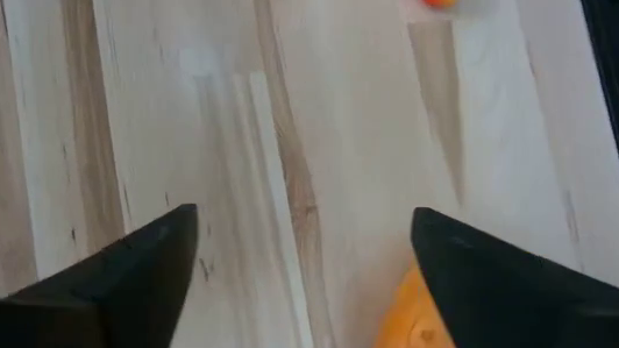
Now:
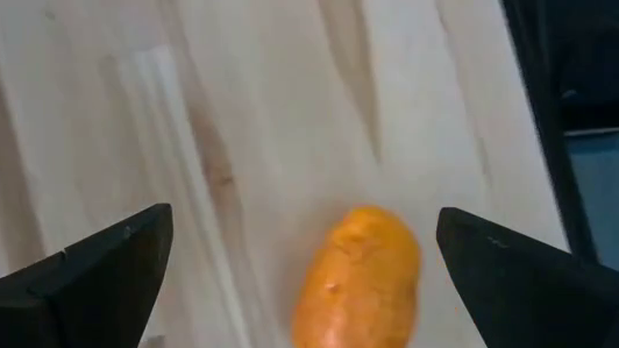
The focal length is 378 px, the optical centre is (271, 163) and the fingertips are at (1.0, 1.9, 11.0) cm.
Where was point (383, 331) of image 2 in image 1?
out of view
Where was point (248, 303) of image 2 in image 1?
[320, 335]
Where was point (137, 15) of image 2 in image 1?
[237, 38]
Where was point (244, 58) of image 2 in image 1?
[336, 90]
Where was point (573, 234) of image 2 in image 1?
out of view
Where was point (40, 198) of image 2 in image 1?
[129, 209]
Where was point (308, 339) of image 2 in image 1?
out of view
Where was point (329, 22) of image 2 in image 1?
[421, 61]
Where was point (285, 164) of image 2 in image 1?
[368, 198]
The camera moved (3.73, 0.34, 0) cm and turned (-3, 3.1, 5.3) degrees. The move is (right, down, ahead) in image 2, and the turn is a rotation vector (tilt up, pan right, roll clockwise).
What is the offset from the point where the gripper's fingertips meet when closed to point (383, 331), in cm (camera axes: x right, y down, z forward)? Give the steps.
In image 1: out of view, so can't triangulate
Depth: about 17.4 cm
Right of the camera = (x - centre x) * depth / focal length = (383 - 271) * 17.4 / 378 = 5.2 cm
Down from the camera = (y - centre y) * depth / focal length = (331 - 163) * 17.4 / 378 = 7.7 cm
Offset = (right, down, depth) - fingertips = (5.2, 7.7, 17.4) - (1.0, 1.9, 11.0) = (4.2, 5.8, 6.4) cm
Between the fingers? no
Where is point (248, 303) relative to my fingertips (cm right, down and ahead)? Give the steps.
In image 1: (320, 335)
Lens distortion: small
Corrected for the turn = (320, 335) rotated by (3, -3.1, -5.3) degrees = (313, 307)
Parallax in x = 313 - 248 = 65 px
Pixels from centre = 313 - 271 = 42 px
Depth = (focal length * move right - pixels from centre * move ahead) / parallax = (378 * 3.73 - 42 * 0) / 65 = (1409.94 - 0) / 65 = 1409.94 / 65 = 21.7 cm
Right of the camera = (x - centre x) * depth / focal length = (248 - 271) * 21.7 / 378 = -1.3 cm
Down from the camera = (y - centre y) * depth / focal length = (303 - 163) * 21.7 / 378 = 8.0 cm
Offset = (right, down, depth) - fingertips = (-1.3, 8.0, 21.7) - (1.0, 1.9, 11.0) = (-2.3, 6.1, 10.7) cm
Between the fingers? no
